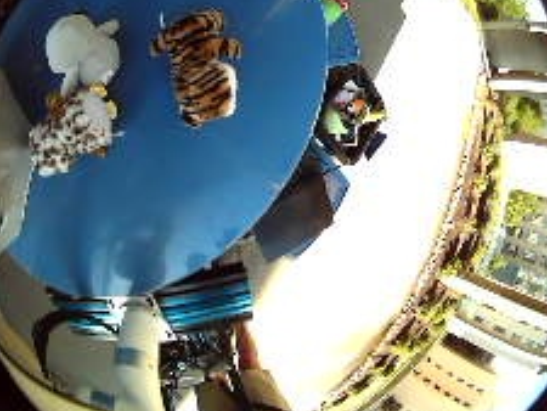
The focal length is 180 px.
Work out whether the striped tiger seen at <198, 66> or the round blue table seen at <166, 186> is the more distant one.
the round blue table

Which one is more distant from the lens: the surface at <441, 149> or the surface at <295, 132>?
the surface at <441, 149>

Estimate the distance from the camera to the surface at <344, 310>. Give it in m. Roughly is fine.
roughly 1.95 m

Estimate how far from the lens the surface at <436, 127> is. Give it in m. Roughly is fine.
roughly 1.97 m

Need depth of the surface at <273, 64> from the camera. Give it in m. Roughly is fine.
roughly 0.27 m

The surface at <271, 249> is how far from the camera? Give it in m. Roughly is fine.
roughly 0.71 m

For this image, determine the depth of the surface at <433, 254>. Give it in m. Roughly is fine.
roughly 2.84 m

